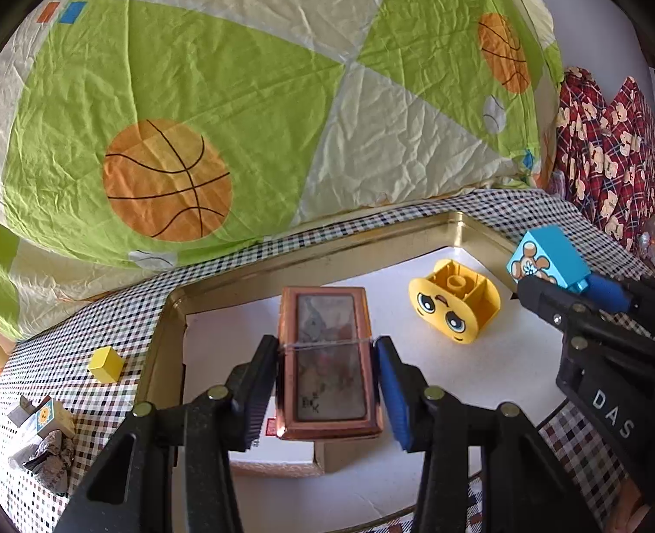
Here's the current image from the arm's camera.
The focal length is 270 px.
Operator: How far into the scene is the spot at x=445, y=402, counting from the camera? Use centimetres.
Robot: 6.9 cm
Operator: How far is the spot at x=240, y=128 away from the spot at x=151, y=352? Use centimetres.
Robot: 23.1 cm
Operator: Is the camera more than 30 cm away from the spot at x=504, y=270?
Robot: no
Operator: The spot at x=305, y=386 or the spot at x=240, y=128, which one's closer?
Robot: the spot at x=305, y=386
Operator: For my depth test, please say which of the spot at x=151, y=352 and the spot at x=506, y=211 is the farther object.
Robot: the spot at x=506, y=211
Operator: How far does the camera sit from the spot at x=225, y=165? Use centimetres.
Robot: 26.0 cm
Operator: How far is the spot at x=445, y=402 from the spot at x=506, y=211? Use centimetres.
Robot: 35.1 cm
